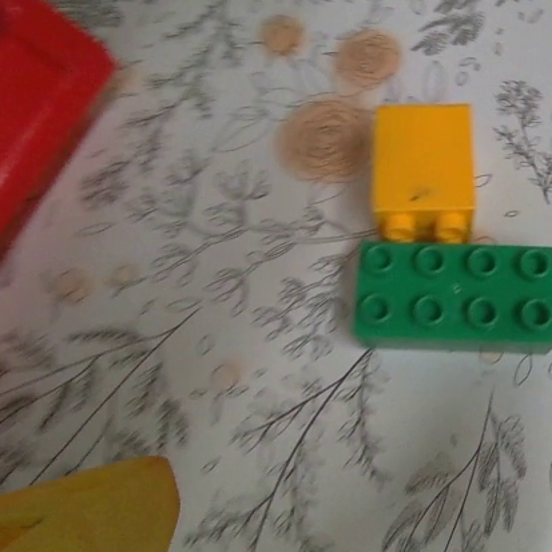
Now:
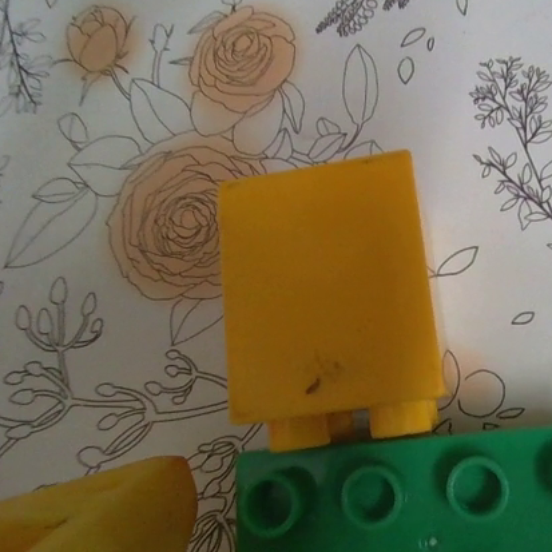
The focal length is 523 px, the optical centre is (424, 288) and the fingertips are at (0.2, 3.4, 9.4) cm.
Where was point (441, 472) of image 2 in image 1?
[466, 256]
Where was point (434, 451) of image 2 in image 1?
[463, 248]
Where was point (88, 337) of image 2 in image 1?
[259, 194]
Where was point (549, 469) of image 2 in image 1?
[518, 259]
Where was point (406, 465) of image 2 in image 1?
[449, 252]
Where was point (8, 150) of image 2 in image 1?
[220, 87]
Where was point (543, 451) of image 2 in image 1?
[516, 254]
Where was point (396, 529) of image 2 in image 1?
[440, 278]
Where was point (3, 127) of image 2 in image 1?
[217, 74]
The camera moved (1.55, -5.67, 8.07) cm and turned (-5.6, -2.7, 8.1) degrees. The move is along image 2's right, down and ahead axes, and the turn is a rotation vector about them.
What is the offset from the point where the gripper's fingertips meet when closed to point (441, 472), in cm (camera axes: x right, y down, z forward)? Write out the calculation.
Same point in image 1: (466, 256)
Lens distortion: small
Without the rotation = (466, 256) rotated by (5.6, 2.7, -8.1) degrees = (483, 197)
Parallax in y = 197 - 472 = -275 px
Pixels from centre = 197 - 288 = -91 px
Depth = (focal length × move down - pixels from centre × move ahead) / parallax = (523 × (-5.67) - (-91) × 8.07) / (-275) = (-2965.41 - (-734.37)) / (-275) = -2231.04 / (-275) = 8.1 cm
Right of the camera = (x - centre x) × depth / focal length = (441 - 424) × 8.1 / 523 = 0.3 cm
Down from the camera = (y - centre y) × depth / focal length = (472 - 288) × 8.1 / 523 = 2.8 cm
Offset = (right, down, depth) - fingertips = (0.3, 2.8, 8.1) - (0.2, 3.4, 9.4) = (0.1, -0.6, -1.3) cm
Between the fingers? maybe
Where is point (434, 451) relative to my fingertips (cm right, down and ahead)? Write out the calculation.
Same point in image 1: (463, 248)
Lens distortion: small
Without the rotation = (463, 248) rotated by (5.6, 2.7, -8.1) degrees = (479, 189)
Parallax in y = 189 - 451 = -262 px
Pixels from centre = 189 - 288 = -99 px
Depth = (focal length × move down - pixels from centre × move ahead) / parallax = (523 × (-5.67) - (-99) × 8.07) / (-262) = (-2965.41 - (-798.93)) / (-262) = -2166.48 / (-262) = 8.3 cm
Right of the camera = (x - centre x) × depth / focal length = (434 - 424) × 8.3 / 523 = 0.2 cm
Down from the camera = (y - centre y) × depth / focal length = (451 - 288) × 8.3 / 523 = 2.6 cm
Offset = (right, down, depth) - fingertips = (0.2, 2.6, 8.3) - (0.2, 3.4, 9.4) = (0.0, -0.8, -1.1) cm
Between the fingers? maybe
